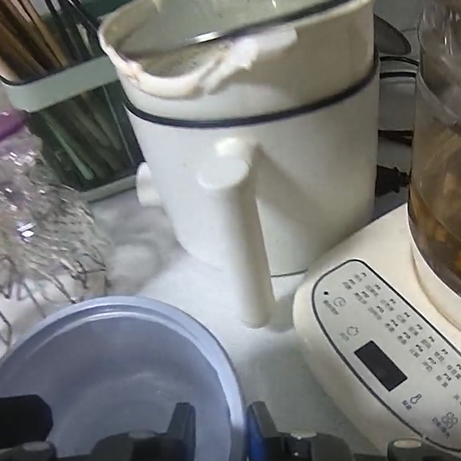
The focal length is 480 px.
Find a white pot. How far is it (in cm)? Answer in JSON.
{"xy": [300, 178], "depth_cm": 26.8}
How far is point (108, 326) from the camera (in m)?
0.183
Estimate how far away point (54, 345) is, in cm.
18.5
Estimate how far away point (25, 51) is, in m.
0.342
